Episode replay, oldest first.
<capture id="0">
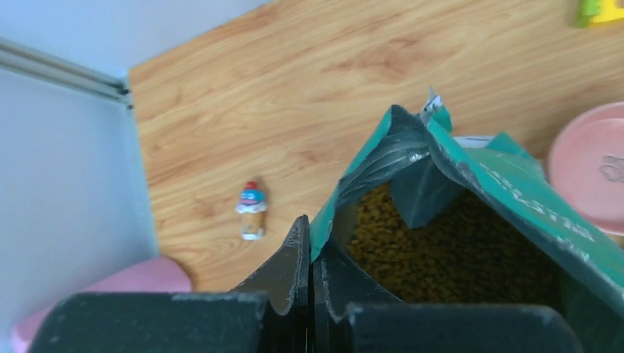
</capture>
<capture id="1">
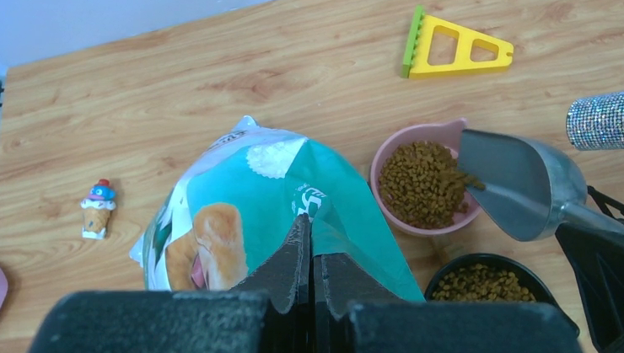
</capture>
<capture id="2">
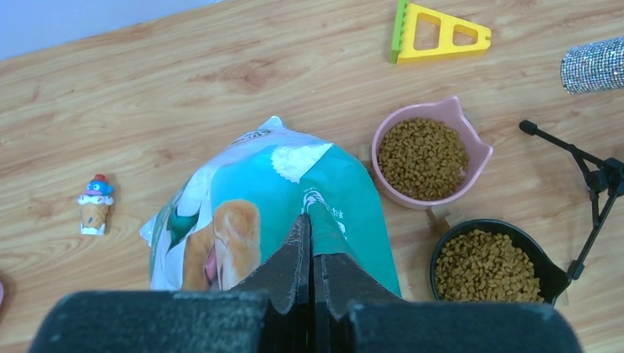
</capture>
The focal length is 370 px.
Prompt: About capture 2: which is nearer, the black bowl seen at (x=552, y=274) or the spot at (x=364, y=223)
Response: The spot at (x=364, y=223).

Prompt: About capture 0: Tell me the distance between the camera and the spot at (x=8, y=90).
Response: 496 millimeters.

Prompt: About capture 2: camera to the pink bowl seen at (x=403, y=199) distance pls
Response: 407 millimeters.

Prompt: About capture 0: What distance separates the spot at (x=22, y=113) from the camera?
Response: 505 millimeters.

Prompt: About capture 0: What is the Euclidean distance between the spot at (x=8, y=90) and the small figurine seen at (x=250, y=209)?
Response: 369 millimeters.

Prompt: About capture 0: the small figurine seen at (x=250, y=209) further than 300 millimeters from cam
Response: Yes.

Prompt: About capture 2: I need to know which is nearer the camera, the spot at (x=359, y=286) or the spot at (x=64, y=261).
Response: The spot at (x=359, y=286).

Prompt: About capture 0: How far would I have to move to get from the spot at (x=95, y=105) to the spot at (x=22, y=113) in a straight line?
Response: 126 millimeters.

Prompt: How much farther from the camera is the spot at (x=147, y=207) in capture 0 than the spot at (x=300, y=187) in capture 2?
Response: 439 millimeters.

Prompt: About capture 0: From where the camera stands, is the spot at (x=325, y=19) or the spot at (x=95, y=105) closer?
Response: The spot at (x=325, y=19).

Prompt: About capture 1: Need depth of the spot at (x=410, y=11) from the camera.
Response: 530 millimeters.

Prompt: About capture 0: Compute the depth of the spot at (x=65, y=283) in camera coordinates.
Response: 492 millimeters.

